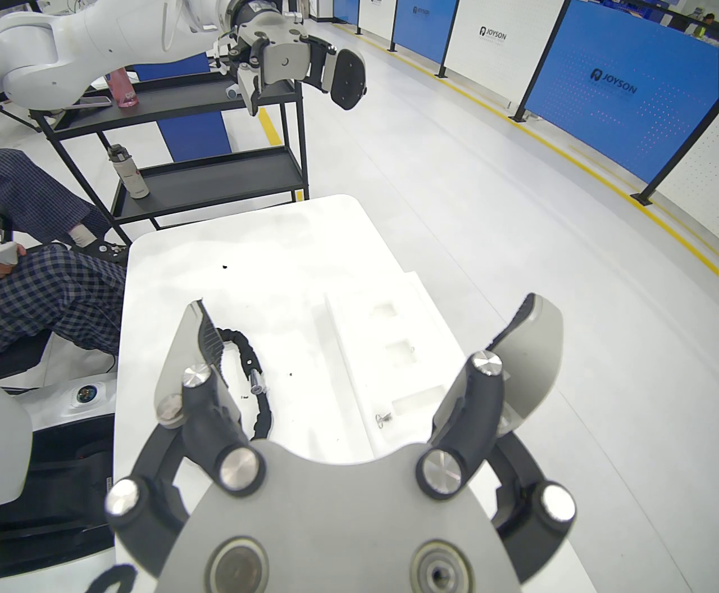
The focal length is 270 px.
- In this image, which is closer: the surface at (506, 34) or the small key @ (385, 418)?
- The small key @ (385, 418) is in front.
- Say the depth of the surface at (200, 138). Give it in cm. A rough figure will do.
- Somewhere near 174 centimeters.
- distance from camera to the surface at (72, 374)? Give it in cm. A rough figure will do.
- Its depth is about 106 centimeters.
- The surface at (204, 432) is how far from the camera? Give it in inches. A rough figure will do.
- I'd estimate 3 inches.
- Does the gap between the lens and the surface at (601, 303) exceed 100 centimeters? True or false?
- true
